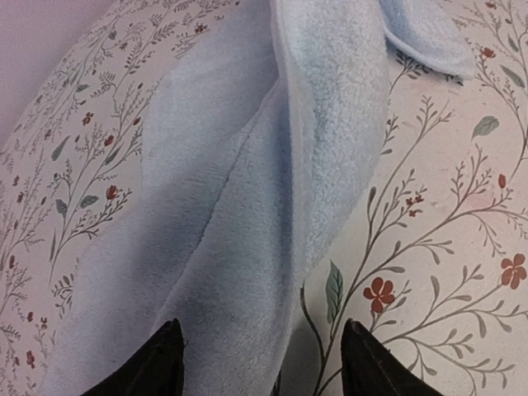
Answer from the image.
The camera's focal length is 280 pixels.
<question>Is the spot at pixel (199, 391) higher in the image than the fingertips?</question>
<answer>no</answer>
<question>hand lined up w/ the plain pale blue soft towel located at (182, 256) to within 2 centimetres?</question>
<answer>no</answer>
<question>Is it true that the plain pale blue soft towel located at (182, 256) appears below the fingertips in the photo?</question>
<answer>no</answer>
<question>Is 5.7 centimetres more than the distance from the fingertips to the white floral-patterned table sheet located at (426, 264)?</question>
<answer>no</answer>
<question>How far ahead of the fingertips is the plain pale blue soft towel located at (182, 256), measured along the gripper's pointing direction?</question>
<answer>4.3 centimetres</answer>
